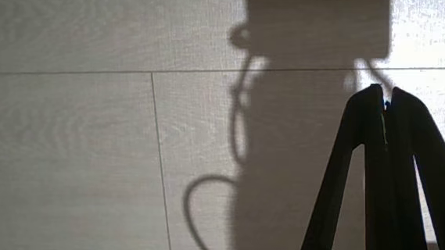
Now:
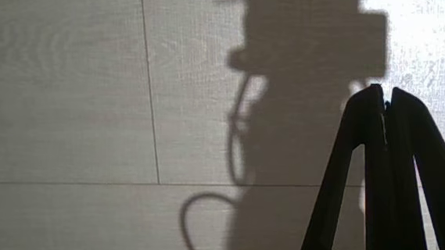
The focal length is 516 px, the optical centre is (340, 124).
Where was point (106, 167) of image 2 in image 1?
[120, 240]
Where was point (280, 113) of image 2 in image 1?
[286, 189]
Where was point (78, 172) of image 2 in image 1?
[94, 244]
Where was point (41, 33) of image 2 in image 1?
[57, 117]
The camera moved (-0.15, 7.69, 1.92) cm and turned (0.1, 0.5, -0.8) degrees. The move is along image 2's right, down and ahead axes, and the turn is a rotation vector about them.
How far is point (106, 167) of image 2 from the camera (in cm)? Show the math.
In image 1: (120, 240)
Lens distortion: small
With the camera's turn undone = (120, 240) rotated by (-0.1, -0.5, 0.8) degrees = (113, 238)
Shift in y = 238 - 167 = 71 px
Pixels from centre = 238 - 124 = 114 px
Depth = (focal length · move down - pixels from centre · move ahead) / shift = (516 · 7.69 - 114 · 1.92) / 71 = (3968.04 - 218.88) / 71 = 3749.16 / 71 = 52.8 cm
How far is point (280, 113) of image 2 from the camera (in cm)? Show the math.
In image 1: (286, 189)
Lens distortion: small
With the camera's turn undone = (286, 189) rotated by (-0.1, -0.5, 0.8) degrees = (281, 189)
Shift in y = 189 - 113 = 76 px
Pixels from centre = 189 - 124 = 65 px
Depth = (focal length · move down - pixels from centre · move ahead) / shift = (516 · 7.69 - 65 · 1.92) / 76 = (3968.04 - 124.8) / 76 = 3843.24 / 76 = 50.6 cm
